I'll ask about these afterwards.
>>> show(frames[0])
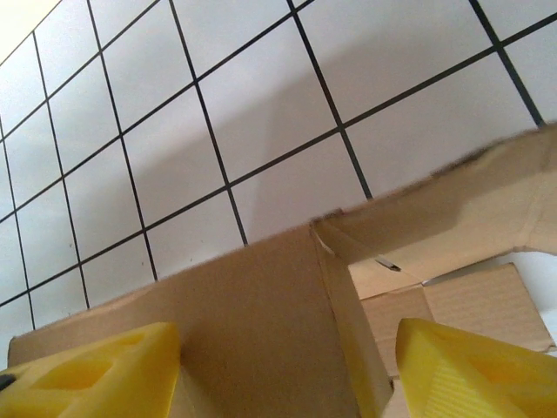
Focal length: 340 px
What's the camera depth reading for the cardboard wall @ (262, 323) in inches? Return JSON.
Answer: {"estimate_in": 3.2}
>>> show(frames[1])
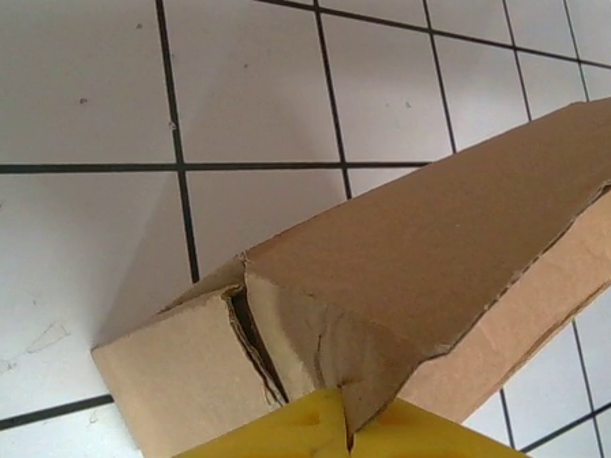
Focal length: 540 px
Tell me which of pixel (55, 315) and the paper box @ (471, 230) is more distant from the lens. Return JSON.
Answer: {"estimate": "pixel (55, 315)"}
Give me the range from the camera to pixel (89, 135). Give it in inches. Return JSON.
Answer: {"estimate_in": 9.7}
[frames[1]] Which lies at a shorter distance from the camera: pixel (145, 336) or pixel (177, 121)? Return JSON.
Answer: {"estimate": "pixel (145, 336)"}
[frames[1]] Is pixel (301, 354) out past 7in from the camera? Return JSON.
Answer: {"estimate": false}
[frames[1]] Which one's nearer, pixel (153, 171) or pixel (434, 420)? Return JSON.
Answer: {"estimate": "pixel (434, 420)"}
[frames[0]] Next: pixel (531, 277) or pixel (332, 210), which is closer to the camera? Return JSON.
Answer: {"estimate": "pixel (531, 277)"}
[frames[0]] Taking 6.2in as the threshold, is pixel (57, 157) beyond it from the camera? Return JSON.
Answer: {"estimate": true}
